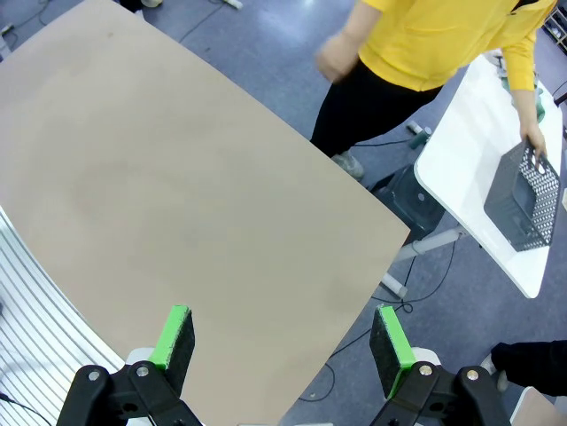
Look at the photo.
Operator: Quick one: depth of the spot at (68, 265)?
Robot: 52.4 cm
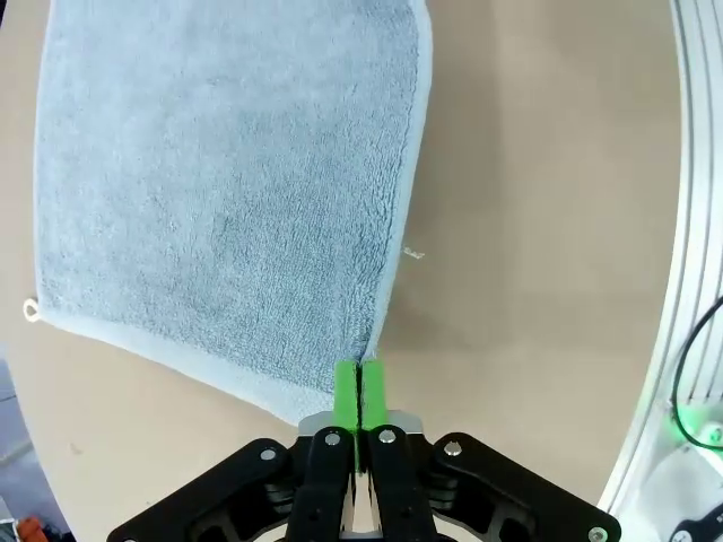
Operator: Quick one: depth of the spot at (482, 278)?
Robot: 22.9 cm
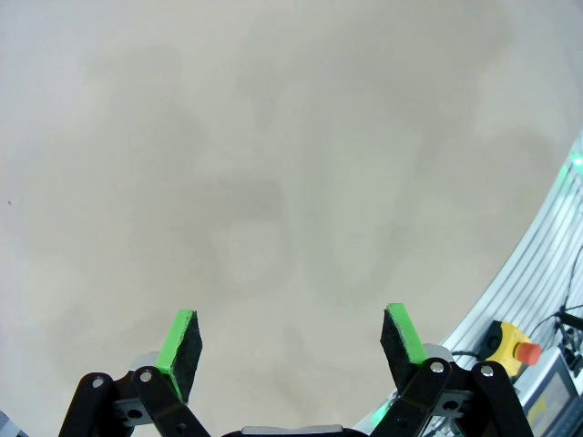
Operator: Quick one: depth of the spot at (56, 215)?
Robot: 22.9 cm
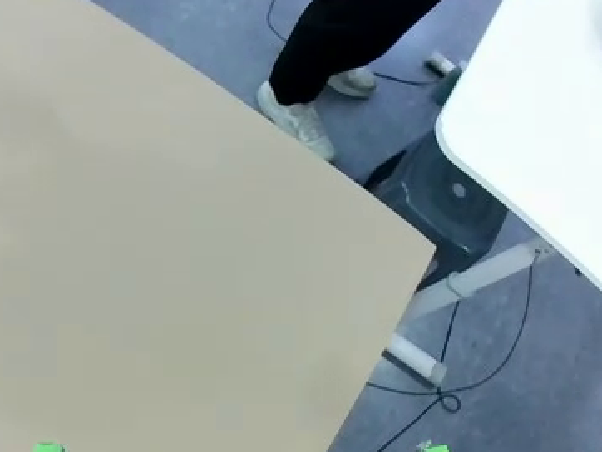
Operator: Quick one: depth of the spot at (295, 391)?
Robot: 60.2 cm
